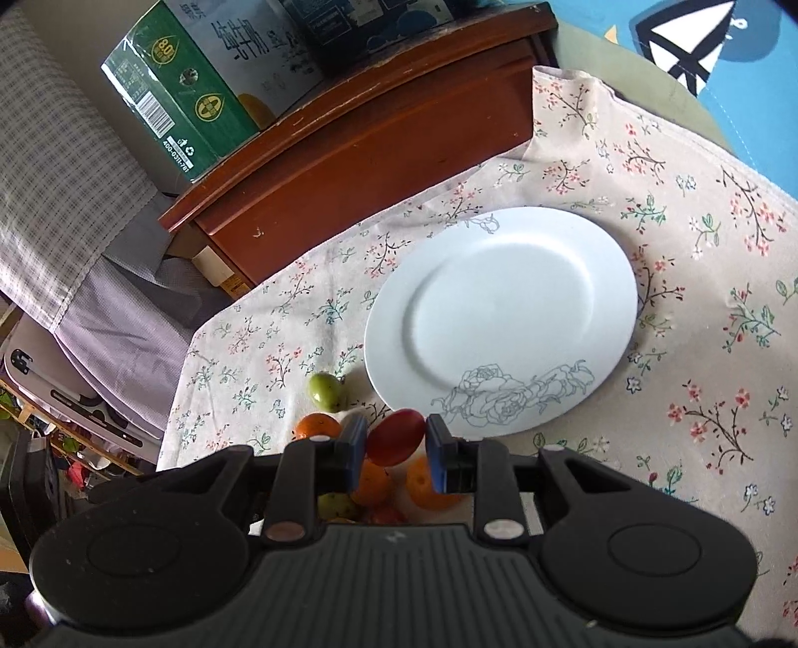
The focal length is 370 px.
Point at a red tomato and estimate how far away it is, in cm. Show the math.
Position in the image: (394, 439)
Opposite edges: (372, 462), (420, 413)
Size in the image = sqrt((420 - 372)^2 + (462 - 413)^2) = 69 px
Real size ≈ 2.7 cm
Distance from the camera = focal length * real size / size in the image = 370 * 2.7 / 69 = 14.5 cm
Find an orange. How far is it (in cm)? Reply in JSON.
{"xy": [422, 493], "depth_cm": 18.9}
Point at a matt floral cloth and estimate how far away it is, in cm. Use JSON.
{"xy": [697, 410], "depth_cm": 14.9}
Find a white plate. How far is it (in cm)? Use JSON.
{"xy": [508, 316], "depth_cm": 25.3}
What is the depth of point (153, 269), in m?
0.54
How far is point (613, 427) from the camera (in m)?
0.17
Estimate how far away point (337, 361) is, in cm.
31.8
